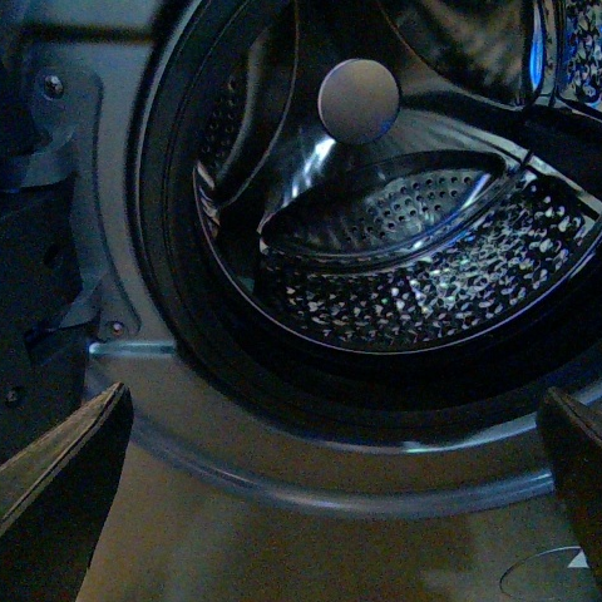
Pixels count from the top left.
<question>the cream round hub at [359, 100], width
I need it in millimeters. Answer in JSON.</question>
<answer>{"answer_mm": 110}</answer>
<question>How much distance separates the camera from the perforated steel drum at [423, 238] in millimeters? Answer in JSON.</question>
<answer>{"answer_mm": 746}</answer>
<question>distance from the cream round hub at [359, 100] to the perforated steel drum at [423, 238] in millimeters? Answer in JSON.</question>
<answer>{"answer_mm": 219}</answer>
